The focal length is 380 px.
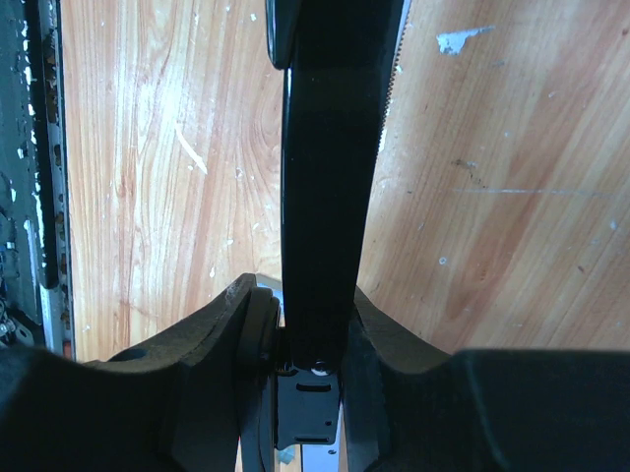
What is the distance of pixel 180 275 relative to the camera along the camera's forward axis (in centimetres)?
23.7

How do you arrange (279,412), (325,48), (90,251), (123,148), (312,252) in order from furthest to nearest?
(90,251), (123,148), (279,412), (312,252), (325,48)

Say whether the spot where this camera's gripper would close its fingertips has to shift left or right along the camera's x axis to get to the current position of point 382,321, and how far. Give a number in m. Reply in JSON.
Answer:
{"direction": "right", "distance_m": 0.024}

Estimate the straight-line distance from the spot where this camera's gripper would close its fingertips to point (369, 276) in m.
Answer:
0.04

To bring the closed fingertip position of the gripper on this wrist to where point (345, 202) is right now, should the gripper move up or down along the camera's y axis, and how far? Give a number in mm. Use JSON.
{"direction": "up", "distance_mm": 26}

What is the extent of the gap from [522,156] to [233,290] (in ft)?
0.35

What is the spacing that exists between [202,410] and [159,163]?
0.17 metres

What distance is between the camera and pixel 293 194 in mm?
83

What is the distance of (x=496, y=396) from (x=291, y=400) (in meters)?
0.10

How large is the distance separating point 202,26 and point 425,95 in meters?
0.11

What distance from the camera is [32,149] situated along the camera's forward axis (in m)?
0.28

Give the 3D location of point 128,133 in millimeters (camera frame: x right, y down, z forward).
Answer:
(-108, -59, 224)

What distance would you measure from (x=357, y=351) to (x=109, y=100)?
0.716ft

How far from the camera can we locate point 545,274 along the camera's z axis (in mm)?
137

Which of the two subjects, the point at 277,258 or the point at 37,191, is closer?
the point at 277,258

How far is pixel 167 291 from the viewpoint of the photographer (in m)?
0.25

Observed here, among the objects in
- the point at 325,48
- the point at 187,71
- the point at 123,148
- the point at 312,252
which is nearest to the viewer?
the point at 325,48

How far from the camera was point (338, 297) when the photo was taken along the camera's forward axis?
9.8 centimetres

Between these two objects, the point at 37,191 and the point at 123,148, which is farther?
the point at 37,191

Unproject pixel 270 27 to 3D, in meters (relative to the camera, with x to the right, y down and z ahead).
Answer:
(-0.007, -0.037, 0.067)

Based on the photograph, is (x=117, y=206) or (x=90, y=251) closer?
(x=117, y=206)

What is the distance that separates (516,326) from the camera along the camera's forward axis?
147 millimetres

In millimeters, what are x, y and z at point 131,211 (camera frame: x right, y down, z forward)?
(-116, -14, 244)

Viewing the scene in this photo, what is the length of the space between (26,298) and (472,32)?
0.42m

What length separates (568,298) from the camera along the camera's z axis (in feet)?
0.45

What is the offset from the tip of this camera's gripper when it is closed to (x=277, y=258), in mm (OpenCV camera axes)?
(-11, -7, 46)

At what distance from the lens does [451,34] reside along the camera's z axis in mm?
131
